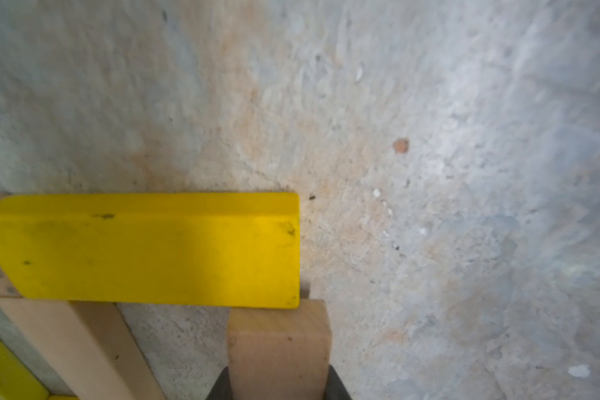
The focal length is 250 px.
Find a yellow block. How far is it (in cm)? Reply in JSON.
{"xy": [183, 249], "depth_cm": 6.4}
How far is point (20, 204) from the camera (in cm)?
6.8
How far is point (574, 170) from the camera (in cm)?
6.0
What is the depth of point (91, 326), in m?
0.089
